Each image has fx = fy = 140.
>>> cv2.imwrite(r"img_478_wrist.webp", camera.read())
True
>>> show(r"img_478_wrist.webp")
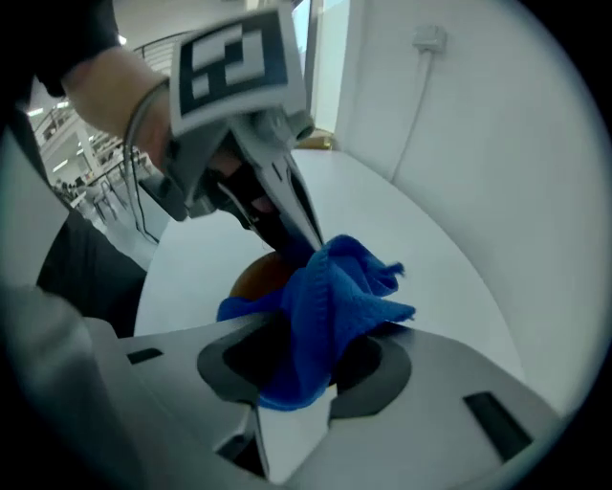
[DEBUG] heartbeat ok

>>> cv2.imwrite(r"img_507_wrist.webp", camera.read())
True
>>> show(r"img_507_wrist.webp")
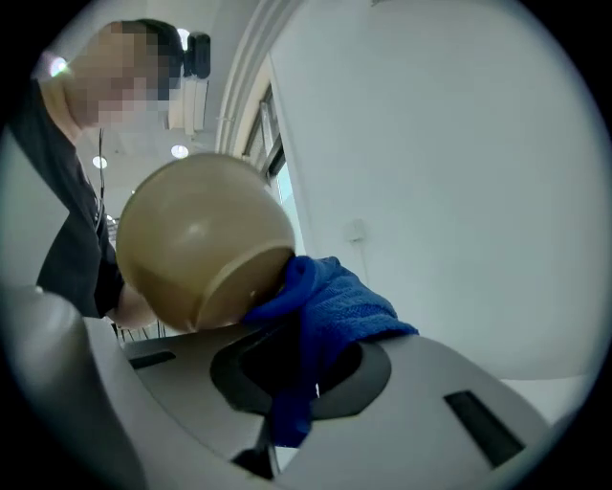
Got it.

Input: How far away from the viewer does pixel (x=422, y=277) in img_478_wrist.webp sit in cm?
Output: Approximately 20.5 cm.
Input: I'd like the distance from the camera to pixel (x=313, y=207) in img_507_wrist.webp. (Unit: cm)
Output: 80.7 cm.
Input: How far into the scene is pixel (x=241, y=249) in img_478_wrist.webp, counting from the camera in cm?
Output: Around 20.1 cm.
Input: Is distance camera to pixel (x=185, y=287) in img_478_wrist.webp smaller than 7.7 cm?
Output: No.
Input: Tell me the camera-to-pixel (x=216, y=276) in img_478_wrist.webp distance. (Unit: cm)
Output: About 17.0 cm.
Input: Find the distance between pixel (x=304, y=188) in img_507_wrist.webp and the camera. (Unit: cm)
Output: 85.6 cm or so.
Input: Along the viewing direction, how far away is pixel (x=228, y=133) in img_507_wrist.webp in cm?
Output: Around 311.7 cm.
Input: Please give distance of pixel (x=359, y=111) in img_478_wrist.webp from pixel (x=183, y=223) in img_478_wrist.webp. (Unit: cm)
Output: Roughly 71.5 cm.
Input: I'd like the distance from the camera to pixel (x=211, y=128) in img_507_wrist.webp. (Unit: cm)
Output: The camera is 292.7 cm from pixel (x=211, y=128) in img_507_wrist.webp.
